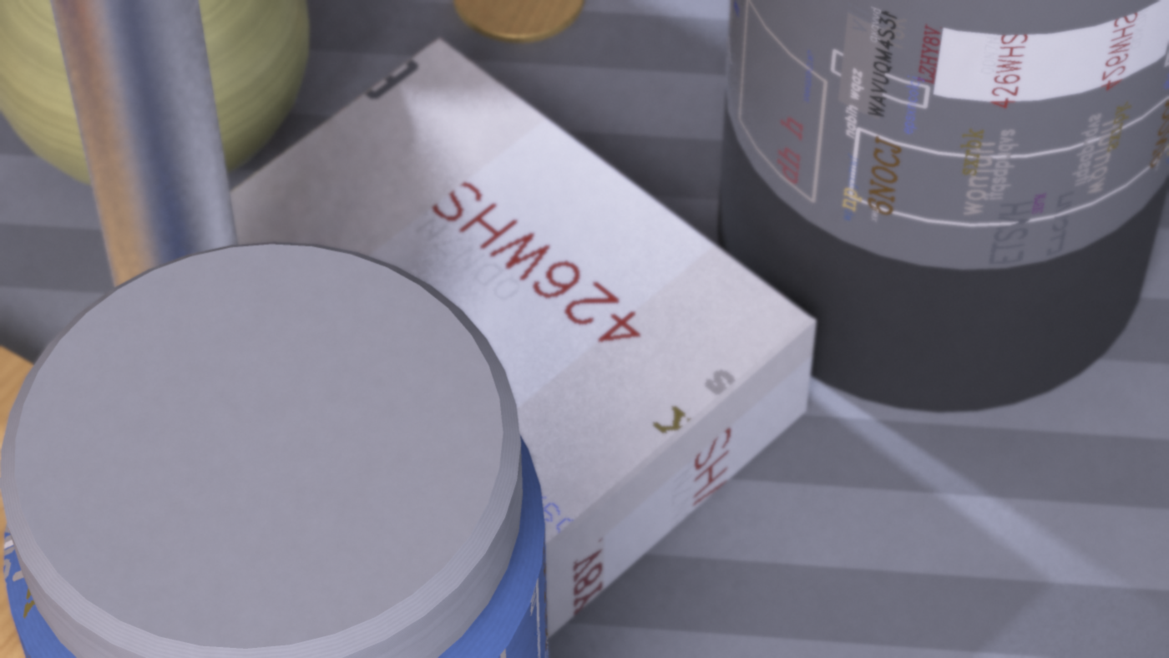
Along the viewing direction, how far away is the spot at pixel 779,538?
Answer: 46.3 cm or so.
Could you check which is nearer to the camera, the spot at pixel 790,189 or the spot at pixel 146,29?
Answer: That's the spot at pixel 146,29.
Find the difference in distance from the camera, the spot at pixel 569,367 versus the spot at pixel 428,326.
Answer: It's 11.6 cm farther away.
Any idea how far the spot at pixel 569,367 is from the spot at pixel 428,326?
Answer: Around 11.7 cm.
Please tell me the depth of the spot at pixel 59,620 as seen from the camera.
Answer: The camera is 31.7 cm from the spot at pixel 59,620.
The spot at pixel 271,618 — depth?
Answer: The spot at pixel 271,618 sits about 31.0 cm away.
